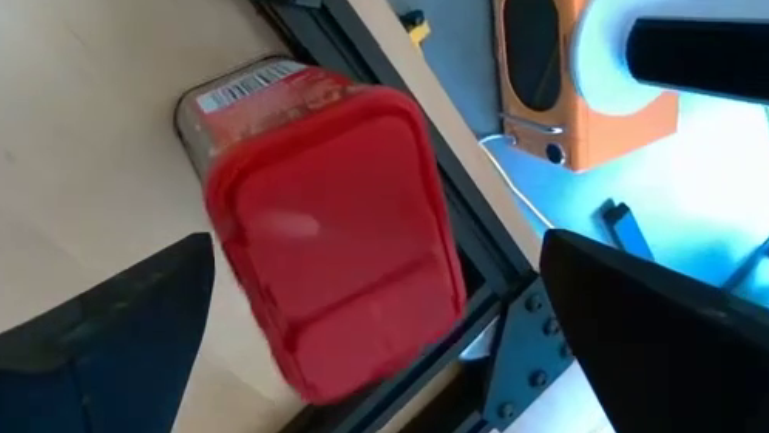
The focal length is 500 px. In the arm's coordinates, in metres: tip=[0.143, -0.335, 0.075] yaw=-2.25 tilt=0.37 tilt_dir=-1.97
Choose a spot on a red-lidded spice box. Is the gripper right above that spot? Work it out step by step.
Red-lidded spice box: at (326, 232)
Going straight down, the gripper lands at: (372, 261)
Gap right in the image: about -0.011 m
Gap up in the image: about 0.009 m
Image right, in the arm's axes = (cos(yaw), sin(yaw)) = (cos(-2.25), sin(-2.25)) = (-0.628, -0.778)
Image up, in the arm's axes = (-sin(yaw), cos(yaw)) = (0.778, -0.628)
Move = gap right * image right + gap up * image up = -0.011 * (-0.628, -0.778) + 0.009 * (0.778, -0.628) = (0.014, 0.003) m
New position = tip + move = (0.143, -0.335) + (0.014, 0.003) = (0.157, -0.332) m
Length of the move = sqrt(0.014^2 + 0.003^2) = 0.014 m
Lined up (within 0.02 m)? 0.014 < 0.02, so yes
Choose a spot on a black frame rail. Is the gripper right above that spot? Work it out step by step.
Black frame rail: at (352, 48)
Going straight down, the gripper lands at: (372, 261)
Gap right in the image: about 0.021 m, after correcting for the viewing angle (in raw pixels, the point is left of the landing spot)
Gap up in the image: about 0.044 m
Image right, in the arm's axes = (cos(yaw), sin(yaw)) = (cos(-2.25), sin(-2.25)) = (-0.628, -0.778)
Image up, in the arm's axes = (-sin(yaw), cos(yaw)) = (0.778, -0.628)
Move = gap right * image right + gap up * image up = 0.021 * (-0.628, -0.778) + 0.044 * (0.778, -0.628) = (0.021, -0.044) m
New position = tip + move = (0.143, -0.335) + (0.021, -0.044) = (0.164, -0.379) m
Length of the move = sqrt(0.021^2 + (-0.044)^2) = 0.049 m
Lined up (within 0.02 m)? 0.049 >= 0.02, so no
